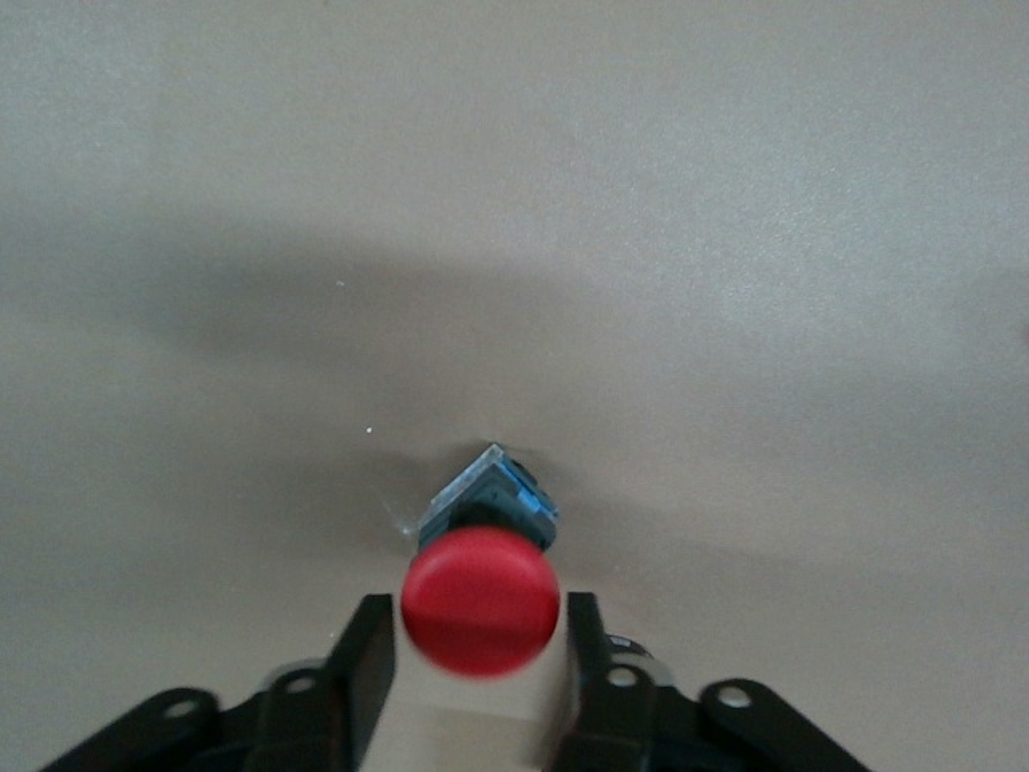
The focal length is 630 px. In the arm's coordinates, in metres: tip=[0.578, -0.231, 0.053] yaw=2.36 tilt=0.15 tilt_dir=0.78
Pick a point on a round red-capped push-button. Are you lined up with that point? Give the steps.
Round red-capped push-button: at (479, 599)
Going straight down, the gripper lands at: (480, 628)
Gap right in the picture ≈ 0.001 m
Gap up in the picture ≈ 0.018 m
Picture right, in the arm's axes = (cos(yaw), sin(yaw)) = (cos(2.36), sin(2.36)) = (-0.710, 0.704)
Picture up, in the arm's axes = (-sin(yaw), cos(yaw)) = (-0.704, -0.710)
Move = gap right × picture right + gap up × picture up = 0.001 × (-0.710, 0.704) + 0.018 × (-0.704, -0.710) = (-0.013, -0.012) m
New position = tip + move = (0.578, -0.231) + (-0.013, -0.012) = (0.565, -0.243) m
Length of the move = √((-0.013)² + (-0.012)²) = 0.018 m
Lined up (within 0.02 m)? 0.018 < 0.02, so yes
